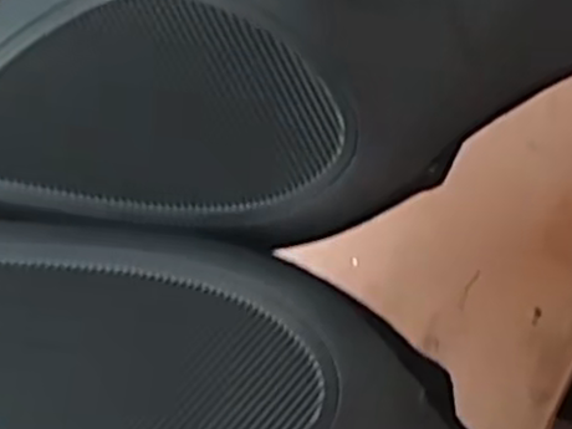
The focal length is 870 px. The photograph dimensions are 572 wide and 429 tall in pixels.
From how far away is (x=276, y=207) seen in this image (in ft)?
0.667

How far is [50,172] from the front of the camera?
0.213 metres

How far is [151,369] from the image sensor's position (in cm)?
18.5

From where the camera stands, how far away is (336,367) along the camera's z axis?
179 millimetres

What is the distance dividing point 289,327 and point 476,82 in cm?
7.4

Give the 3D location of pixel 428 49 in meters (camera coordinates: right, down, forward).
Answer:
(0.033, -0.038, 0.198)

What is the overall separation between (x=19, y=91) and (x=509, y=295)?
20.9 centimetres

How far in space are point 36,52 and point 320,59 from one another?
61 millimetres

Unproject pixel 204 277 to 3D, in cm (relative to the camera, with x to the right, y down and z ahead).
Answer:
(-1.6, 1.4, 19.1)

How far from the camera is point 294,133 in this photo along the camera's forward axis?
197 mm

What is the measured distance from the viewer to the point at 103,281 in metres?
0.194

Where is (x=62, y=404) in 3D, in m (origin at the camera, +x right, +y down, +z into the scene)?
(-0.043, 0.038, 0.185)

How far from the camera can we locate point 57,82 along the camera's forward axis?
0.204 meters

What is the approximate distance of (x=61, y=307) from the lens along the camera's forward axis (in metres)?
0.194

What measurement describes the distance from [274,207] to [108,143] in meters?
0.039

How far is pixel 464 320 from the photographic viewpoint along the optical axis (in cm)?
34.4
